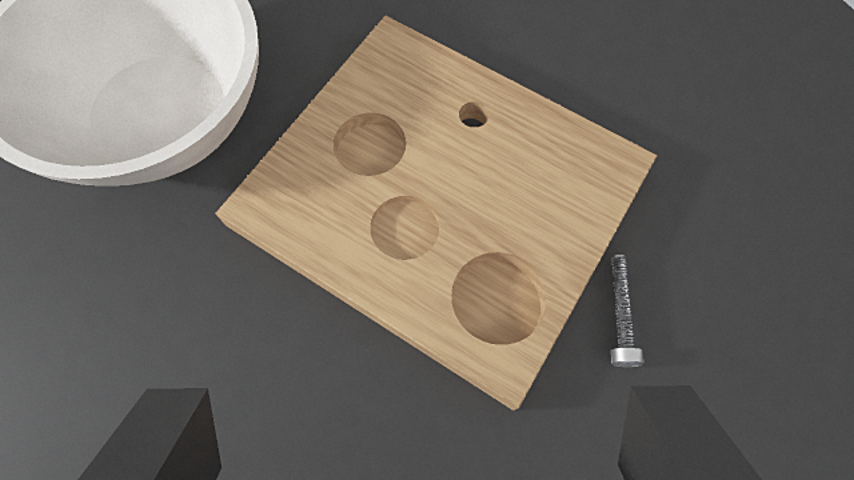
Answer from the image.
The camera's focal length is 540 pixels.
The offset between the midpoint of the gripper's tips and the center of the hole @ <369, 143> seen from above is 12 cm.
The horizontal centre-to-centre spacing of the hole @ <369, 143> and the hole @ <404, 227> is 4 cm.
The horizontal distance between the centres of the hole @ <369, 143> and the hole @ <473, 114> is 5 cm.
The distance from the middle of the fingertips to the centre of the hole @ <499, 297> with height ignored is 6 cm.
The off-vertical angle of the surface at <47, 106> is 33°.
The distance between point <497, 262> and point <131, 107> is 17 cm.
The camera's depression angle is 69°.
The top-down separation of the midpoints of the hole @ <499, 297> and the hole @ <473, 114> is 8 cm.
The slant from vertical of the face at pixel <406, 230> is 90°.
